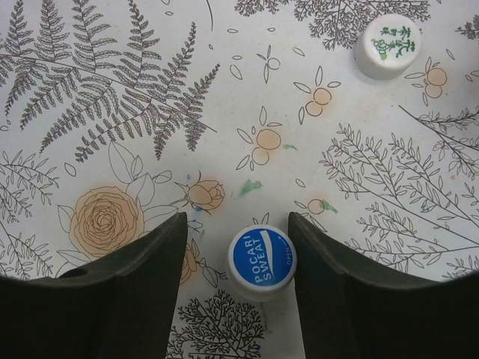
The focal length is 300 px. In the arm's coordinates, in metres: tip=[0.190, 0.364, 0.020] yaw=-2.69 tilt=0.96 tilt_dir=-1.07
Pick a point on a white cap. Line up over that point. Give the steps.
White cap: pixel (388, 46)
Where the gripper would land: (237, 220)
Gap right in the image ≈ 0.076 m
Gap up in the image ≈ 0.085 m
Image right, in the arm's axes = (cos(yaw), sin(yaw)) = (cos(-2.69), sin(-2.69)) = (-0.900, -0.436)
Image up, in the arm's axes = (-sin(yaw), cos(yaw)) = (0.436, -0.900)
Move = gap right × image right + gap up × image up = 0.076 × (-0.900, -0.436) + 0.085 × (0.436, -0.900) = (-0.031, -0.110) m
New position = tip + move = (0.190, 0.364) + (-0.031, -0.110) = (0.159, 0.254) m
Length of the move = √((-0.031)² + (-0.110)²) = 0.114 m
Lined up before moving (within 0.02 m)? 0.114 ≥ 0.02, so no
